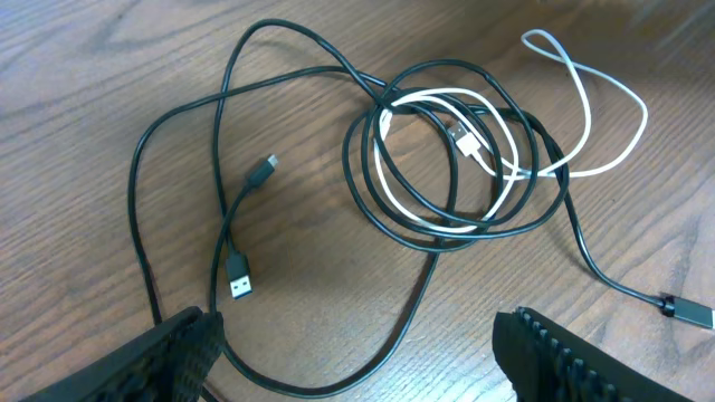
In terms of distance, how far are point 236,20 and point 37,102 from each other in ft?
0.57

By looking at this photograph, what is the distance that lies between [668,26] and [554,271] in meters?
0.27

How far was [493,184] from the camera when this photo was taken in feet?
0.92

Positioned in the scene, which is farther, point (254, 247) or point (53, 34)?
point (53, 34)

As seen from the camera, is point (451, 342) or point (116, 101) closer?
point (451, 342)

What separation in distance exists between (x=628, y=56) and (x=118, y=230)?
448mm

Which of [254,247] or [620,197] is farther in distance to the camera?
[620,197]

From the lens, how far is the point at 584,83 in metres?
0.31

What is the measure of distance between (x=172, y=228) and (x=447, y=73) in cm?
25.3

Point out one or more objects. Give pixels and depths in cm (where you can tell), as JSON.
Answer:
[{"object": "plug", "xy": [238, 278], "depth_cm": 24.1}, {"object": "white cable", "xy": [645, 113]}, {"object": "table", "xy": [91, 67], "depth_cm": 30.2}]

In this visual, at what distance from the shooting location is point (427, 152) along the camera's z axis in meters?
0.29

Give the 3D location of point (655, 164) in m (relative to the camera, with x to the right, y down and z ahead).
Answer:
(0.238, -0.030, 0.290)

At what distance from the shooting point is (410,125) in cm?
29.4

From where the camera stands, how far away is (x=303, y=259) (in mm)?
256

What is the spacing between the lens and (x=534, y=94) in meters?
0.31

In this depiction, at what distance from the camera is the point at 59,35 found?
1.021 feet

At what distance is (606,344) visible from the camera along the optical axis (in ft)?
0.80

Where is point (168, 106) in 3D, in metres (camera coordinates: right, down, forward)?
(-0.156, -0.077, 0.292)
